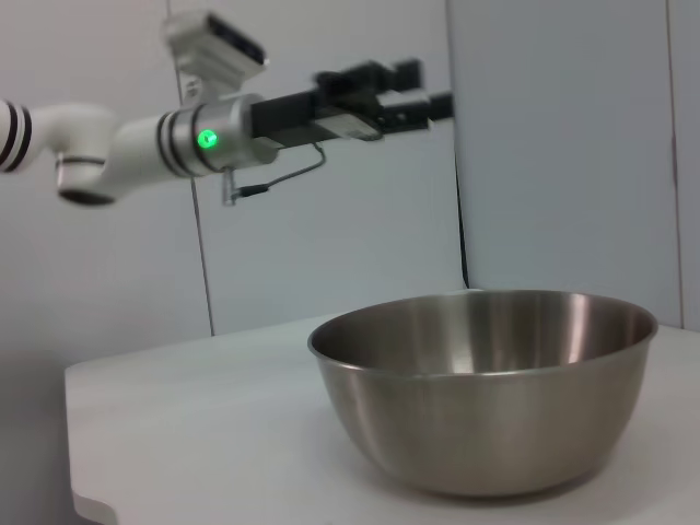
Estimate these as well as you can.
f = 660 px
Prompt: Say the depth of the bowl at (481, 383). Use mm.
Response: ~346 millimeters.

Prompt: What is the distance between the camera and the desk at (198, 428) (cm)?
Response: ~55.6 centimeters.

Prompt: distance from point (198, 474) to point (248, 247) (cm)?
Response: ~47.8 centimeters.

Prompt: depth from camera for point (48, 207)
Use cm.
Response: ~80.3 centimeters.

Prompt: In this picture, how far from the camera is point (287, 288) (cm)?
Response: ~93.9 centimeters.

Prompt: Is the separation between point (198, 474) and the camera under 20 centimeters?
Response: No.

